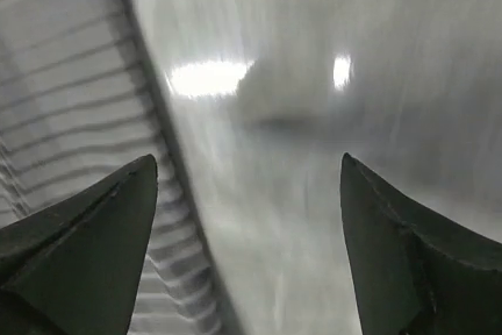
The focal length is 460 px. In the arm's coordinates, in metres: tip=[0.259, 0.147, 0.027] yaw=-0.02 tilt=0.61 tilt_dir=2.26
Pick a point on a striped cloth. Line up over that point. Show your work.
Striped cloth: pixel (16, 99)
Going straight down, the gripper lands at: (269, 143)
Error right in the picture ≈ -0.128 m
Error up in the picture ≈ -0.005 m (measured parallel to the ground, though from here the point appears above the landing spot)
Picture right, in the arm's axes = (cos(yaw), sin(yaw)) = (cos(-0.02), sin(-0.02)) = (1.000, -0.020)
Picture up, in the arm's axes = (-sin(yaw), cos(yaw)) = (0.020, 1.000)
Move = error right × picture right + error up × picture up = -0.128 × (1.000, -0.020) + (-0.005) × (0.020, 1.000) = (-0.128, -0.002) m
Target = tip + move = (0.259, 0.147) + (-0.128, -0.002) = (0.131, 0.145) m
Length of the move = √((-0.128)² + (-0.002)²) = 0.128 m
Lined up before moving (within 0.02 m)? 0.128 ≥ 0.02, so no
